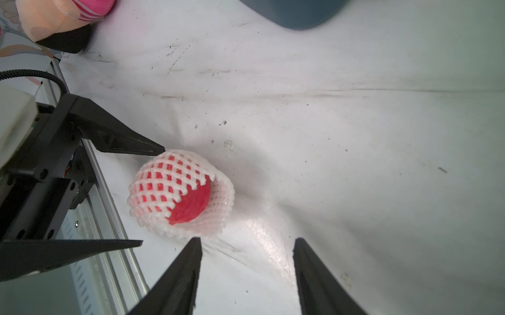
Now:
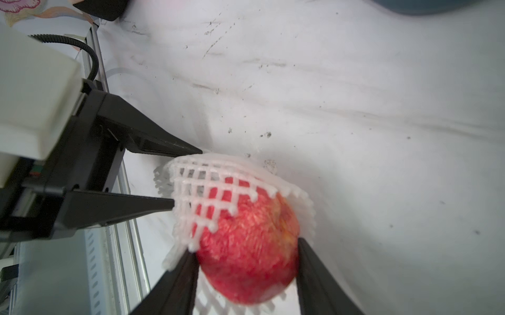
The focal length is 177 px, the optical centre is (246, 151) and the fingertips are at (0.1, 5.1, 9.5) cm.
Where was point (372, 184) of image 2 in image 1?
[292, 139]
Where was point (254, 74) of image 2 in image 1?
[209, 81]
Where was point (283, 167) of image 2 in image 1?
[238, 142]
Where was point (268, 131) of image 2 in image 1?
[224, 120]
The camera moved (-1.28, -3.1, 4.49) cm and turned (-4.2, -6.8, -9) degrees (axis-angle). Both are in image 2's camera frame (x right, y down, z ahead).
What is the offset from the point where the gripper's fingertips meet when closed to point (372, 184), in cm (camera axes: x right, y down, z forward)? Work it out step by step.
Match in image 1: (292, 139)
Lens distortion: small
With the camera's turn undone = (292, 139) rotated by (4.2, 6.8, 9) degrees = (318, 135)
Parallax in x = 318 − 372 = -54 px
Pixels from centre = 318 − 246 = 72 px
Depth = (focal length × move right − pixels from centre × move ahead) / parallax = (177 × (-1.28) − 72 × 4.49) / (-54) = (-226.56 − 323.28) / (-54) = -549.84 / (-54) = 10.2 cm
Right of the camera = (x − centre x) × depth / focal length = (372 − 246) × 10.2 / 177 = 7.3 cm
Down from the camera = (y − centre y) × depth / focal length = (184 − 151) × 10.2 / 177 = 1.9 cm
Offset = (right, down, depth) − fingertips = (7.3, 1.9, 10.2) − (0.1, 5.1, 9.5) = (7.2, -3.2, 0.7) cm
Between the fingers? no
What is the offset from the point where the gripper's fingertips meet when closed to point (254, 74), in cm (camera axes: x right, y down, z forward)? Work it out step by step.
Match in image 1: (209, 81)
Lens distortion: small, but non-square pixels can throw off triangulation
Depth ≈ 15.6 cm
Right of the camera ≈ 0.7 cm
Down from the camera ≈ -6.3 cm
Offset = (right, down, depth) − fingertips = (0.7, -6.3, 15.6) − (0.1, 5.1, 9.5) = (0.6, -11.4, 6.1) cm
Between the fingers? no
